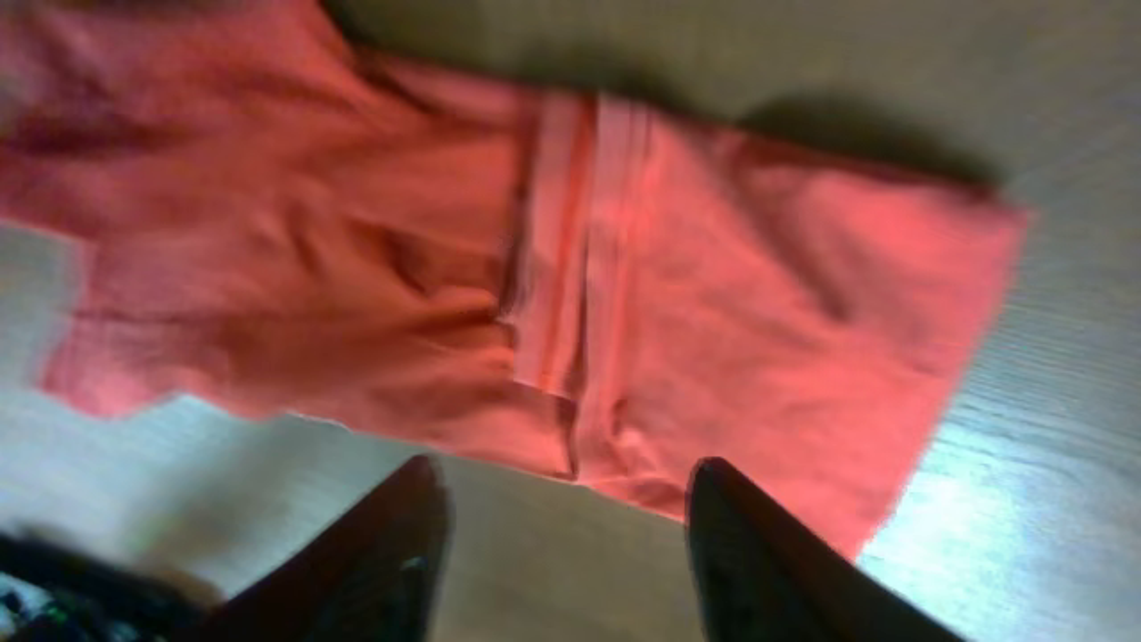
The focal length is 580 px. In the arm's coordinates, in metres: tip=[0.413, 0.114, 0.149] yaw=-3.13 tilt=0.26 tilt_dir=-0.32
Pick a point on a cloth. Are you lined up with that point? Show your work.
Cloth: at (580, 288)
Where the gripper would land: (652, 297)
Gap right in the image: about -0.028 m
Gap up in the image: about 0.000 m
Image right, in the arm's axes = (cos(yaw), sin(yaw)) = (cos(-3.13), sin(-3.13)) = (-1.000, -0.012)
Image up, in the arm's axes = (-sin(yaw), cos(yaw)) = (0.012, -1.000)
Move = gap right * image right + gap up * image up = -0.028 * (-1.000, -0.012) + 0.000 * (0.012, -1.000) = (0.028, 0.000) m
Target = tip + move = (0.413, 0.114) + (0.028, 0.000) = (0.441, 0.114) m
Distance to move = sqrt(0.028^2 + 0.000^2) = 0.028 m
Lined up (within 0.02 m)? 0.028 >= 0.02, so no
